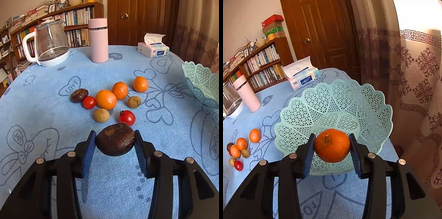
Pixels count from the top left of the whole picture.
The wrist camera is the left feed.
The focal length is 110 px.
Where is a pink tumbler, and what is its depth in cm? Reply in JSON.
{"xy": [98, 41], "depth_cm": 31.7}
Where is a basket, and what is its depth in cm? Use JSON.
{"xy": [203, 84], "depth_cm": 30.1}
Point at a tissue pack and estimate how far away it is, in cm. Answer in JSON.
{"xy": [153, 49], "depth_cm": 39.4}
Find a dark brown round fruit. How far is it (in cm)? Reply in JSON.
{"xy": [115, 139], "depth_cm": 9.7}
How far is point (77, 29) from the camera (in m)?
0.990
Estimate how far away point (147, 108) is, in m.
0.230
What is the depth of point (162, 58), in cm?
41.9
